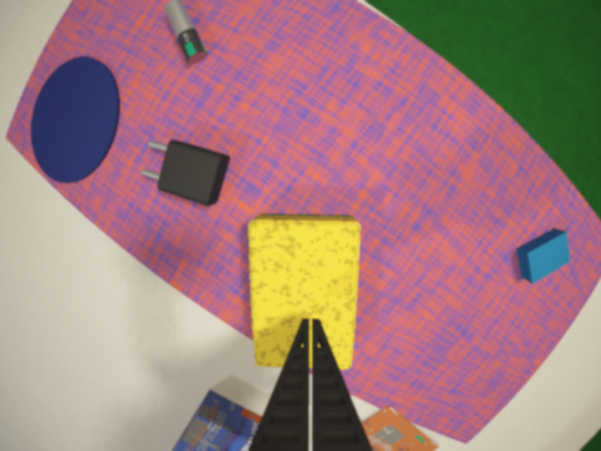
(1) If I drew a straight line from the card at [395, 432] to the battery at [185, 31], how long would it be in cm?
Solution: 34.5 cm
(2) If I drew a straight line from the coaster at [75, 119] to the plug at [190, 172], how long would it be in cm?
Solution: 12.0 cm
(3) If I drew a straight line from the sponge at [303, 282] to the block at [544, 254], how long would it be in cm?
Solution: 17.1 cm
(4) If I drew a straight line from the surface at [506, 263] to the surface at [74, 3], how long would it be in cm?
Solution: 41.1 cm
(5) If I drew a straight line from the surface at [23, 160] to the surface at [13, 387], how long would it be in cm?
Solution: 30.0 cm
